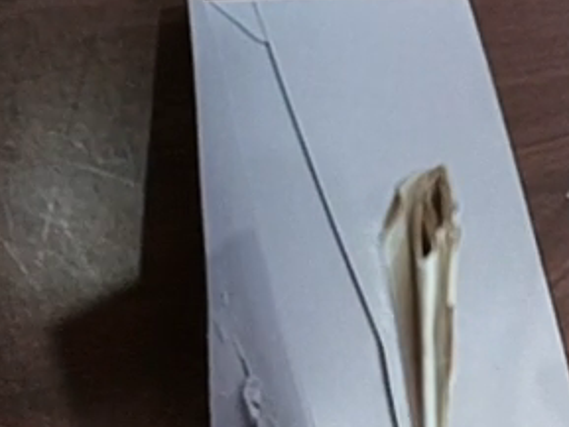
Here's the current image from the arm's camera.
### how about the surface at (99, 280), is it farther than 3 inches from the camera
Yep

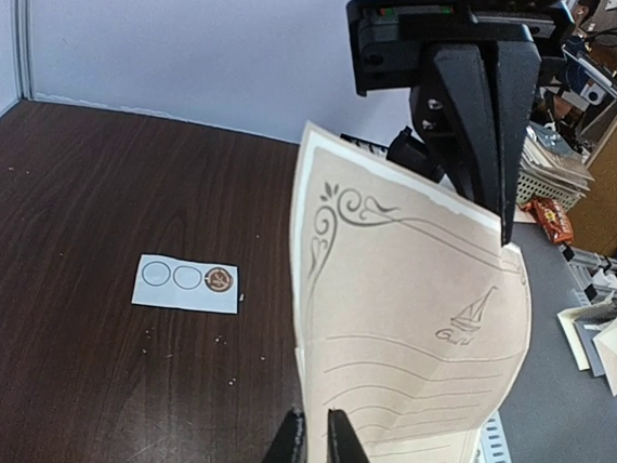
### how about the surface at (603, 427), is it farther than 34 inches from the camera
Nope

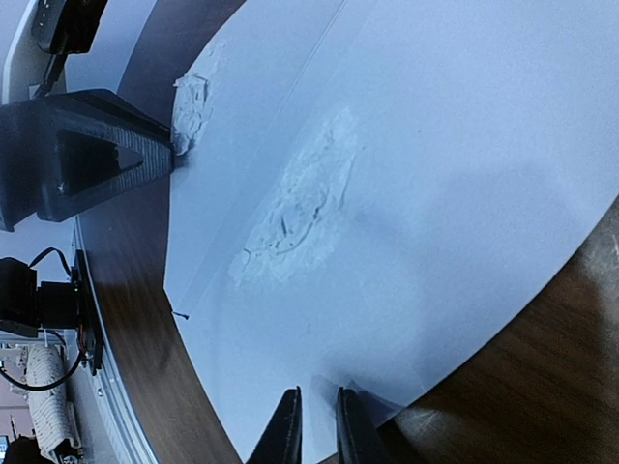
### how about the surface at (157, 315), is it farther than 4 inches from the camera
Yep

